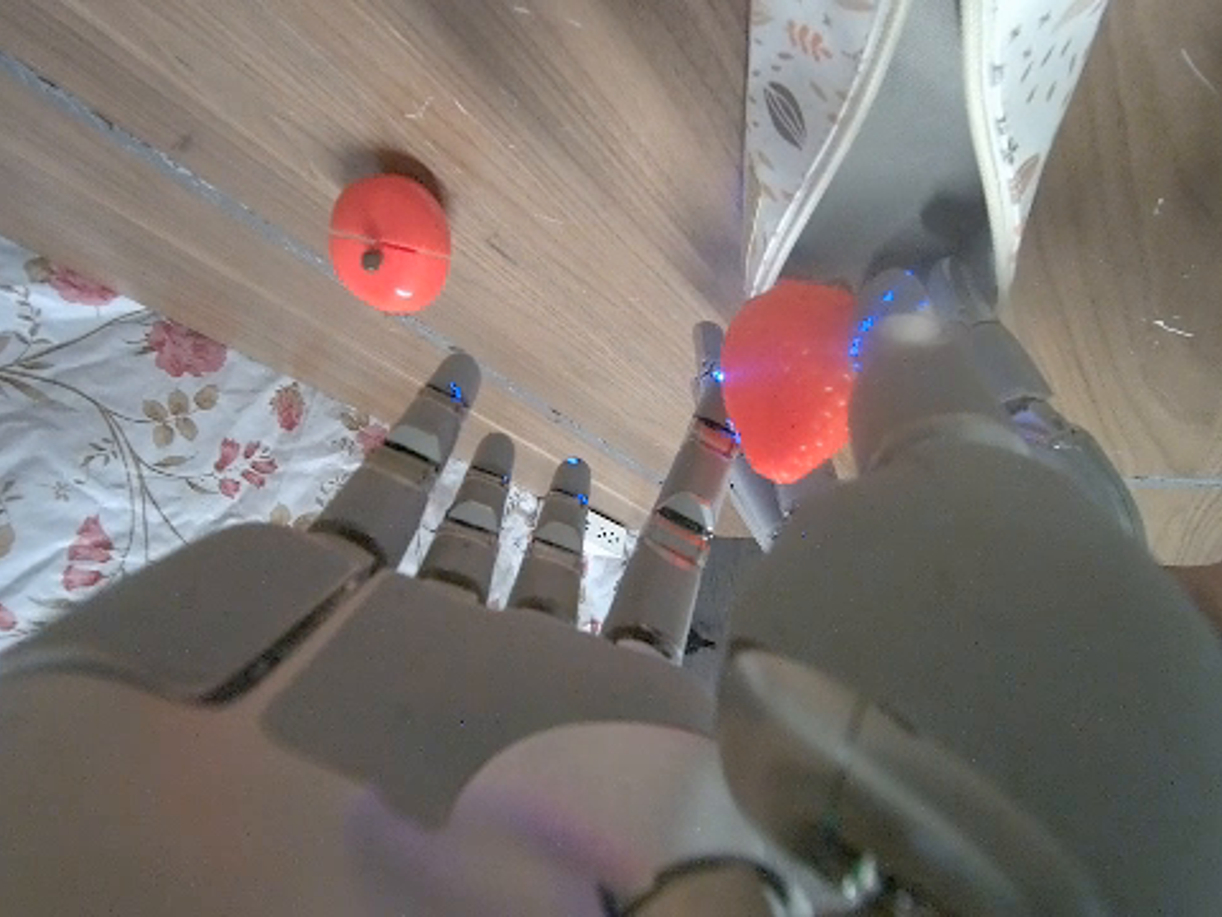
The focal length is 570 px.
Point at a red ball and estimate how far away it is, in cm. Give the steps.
Position in the image: (393, 240)
Edge pixels: (329, 244), (449, 244)
Size in the image = 449 - 329 = 120 px
Actual size ~ 5.4 cm
Depth = focal length * actual size / size in the image = 570 * 5.4 / 120 = 25.6 cm
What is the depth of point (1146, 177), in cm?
19.5
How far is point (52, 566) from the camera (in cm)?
46.0
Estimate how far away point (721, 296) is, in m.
0.307
